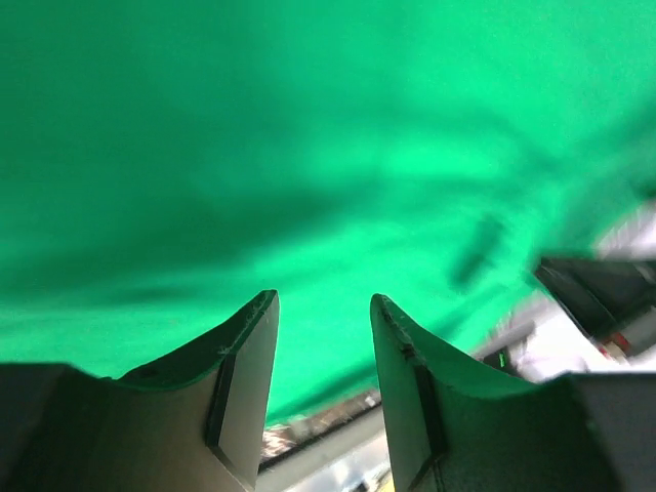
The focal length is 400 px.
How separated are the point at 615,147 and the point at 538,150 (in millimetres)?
90

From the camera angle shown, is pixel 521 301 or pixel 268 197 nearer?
pixel 268 197

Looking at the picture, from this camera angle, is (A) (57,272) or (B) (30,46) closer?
(B) (30,46)

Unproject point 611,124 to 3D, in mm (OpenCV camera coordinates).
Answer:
(159, -70, 222)

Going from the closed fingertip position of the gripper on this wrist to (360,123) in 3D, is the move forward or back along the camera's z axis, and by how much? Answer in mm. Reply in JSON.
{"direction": "back", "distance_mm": 22}

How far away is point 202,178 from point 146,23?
4.2cm

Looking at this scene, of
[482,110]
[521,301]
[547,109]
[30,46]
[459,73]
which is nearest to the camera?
[30,46]

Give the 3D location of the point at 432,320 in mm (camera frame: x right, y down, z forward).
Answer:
(80, 55, 311)

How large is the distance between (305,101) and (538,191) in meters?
0.183

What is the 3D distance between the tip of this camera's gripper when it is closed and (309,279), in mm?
30

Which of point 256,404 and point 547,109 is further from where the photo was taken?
point 547,109

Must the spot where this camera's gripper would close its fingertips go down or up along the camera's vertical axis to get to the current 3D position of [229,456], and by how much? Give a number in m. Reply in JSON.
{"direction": "down", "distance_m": 0.024}

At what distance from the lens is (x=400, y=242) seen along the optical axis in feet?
0.644

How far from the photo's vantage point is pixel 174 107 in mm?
94

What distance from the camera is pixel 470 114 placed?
153 mm

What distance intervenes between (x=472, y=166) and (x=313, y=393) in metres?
0.196

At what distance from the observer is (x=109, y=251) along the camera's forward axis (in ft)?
0.372

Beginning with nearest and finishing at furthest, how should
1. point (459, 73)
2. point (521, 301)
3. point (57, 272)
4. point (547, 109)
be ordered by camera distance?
1. point (57, 272)
2. point (459, 73)
3. point (547, 109)
4. point (521, 301)

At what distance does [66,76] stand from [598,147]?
265 millimetres

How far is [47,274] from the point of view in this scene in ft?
0.355

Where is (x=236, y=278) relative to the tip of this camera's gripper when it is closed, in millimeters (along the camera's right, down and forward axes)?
(-33, -8, 2)

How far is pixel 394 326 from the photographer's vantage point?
4.28 inches

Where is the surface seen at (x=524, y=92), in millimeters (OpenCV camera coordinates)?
(79, -63, 160)

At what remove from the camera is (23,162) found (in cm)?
8.5

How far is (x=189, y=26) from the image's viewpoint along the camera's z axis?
83 mm

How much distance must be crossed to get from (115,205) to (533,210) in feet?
0.789

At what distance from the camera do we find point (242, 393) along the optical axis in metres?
0.094
